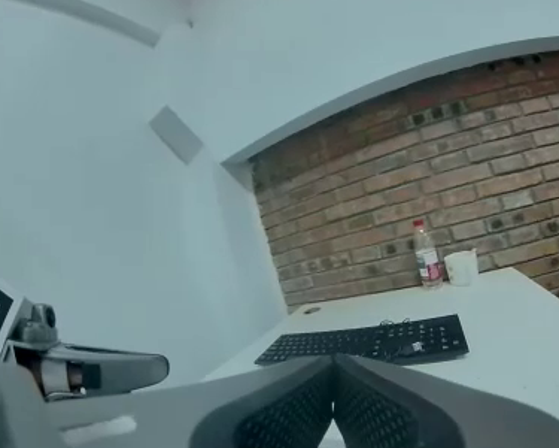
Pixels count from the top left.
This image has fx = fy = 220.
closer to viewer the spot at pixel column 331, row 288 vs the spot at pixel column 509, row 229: spot at pixel column 509, row 229
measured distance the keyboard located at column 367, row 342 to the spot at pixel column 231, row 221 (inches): 27.1
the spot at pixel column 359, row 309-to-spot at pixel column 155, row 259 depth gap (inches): 5.8
